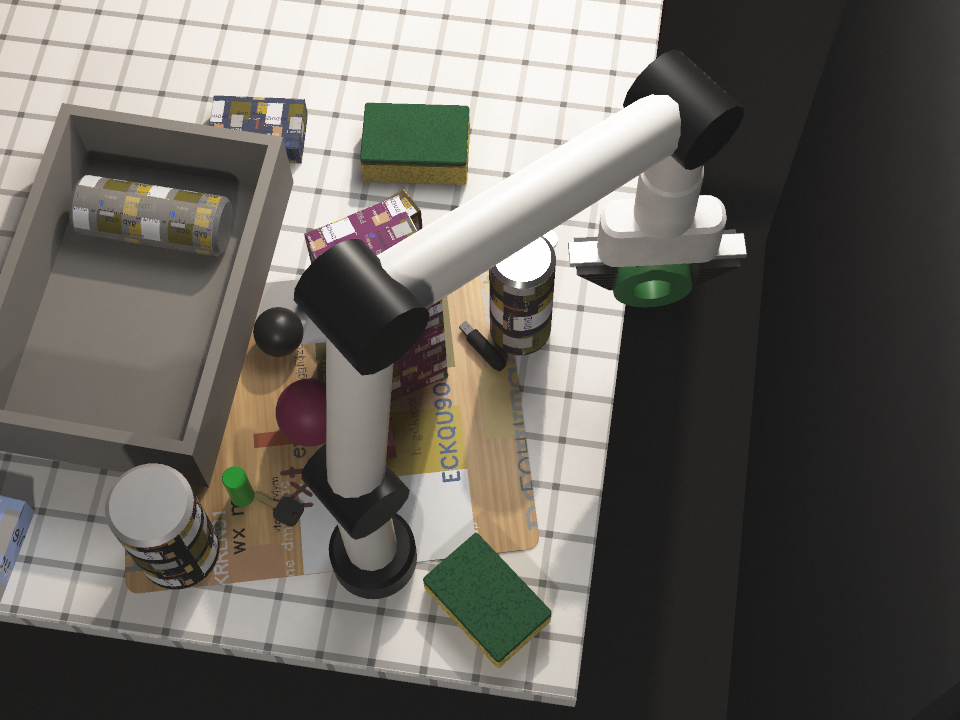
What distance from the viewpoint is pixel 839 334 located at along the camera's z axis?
59.41 inches

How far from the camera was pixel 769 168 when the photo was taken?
2.371 meters

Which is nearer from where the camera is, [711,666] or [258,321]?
[258,321]

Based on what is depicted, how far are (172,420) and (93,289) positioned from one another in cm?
14.9

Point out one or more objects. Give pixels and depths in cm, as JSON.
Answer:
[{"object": "plug", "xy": [483, 347], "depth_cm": 127.4}]

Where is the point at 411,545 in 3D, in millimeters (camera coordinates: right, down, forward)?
(-54, 147, 1181)

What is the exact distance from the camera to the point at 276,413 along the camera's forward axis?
1224mm

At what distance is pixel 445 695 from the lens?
6.663 feet

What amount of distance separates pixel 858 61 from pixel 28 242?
0.903 m

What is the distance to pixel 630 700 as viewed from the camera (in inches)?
79.73

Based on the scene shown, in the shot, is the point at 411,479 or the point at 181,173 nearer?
the point at 411,479

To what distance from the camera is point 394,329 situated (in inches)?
32.16

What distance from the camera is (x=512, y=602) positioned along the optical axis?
1.169 m

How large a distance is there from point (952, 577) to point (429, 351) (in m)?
0.457

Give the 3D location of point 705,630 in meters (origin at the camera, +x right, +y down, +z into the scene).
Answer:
(0.313, 0.375, 2.064)

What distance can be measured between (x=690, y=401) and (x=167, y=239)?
1096 mm

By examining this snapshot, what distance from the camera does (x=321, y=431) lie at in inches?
47.79

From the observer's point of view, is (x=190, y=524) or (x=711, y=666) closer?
(x=190, y=524)
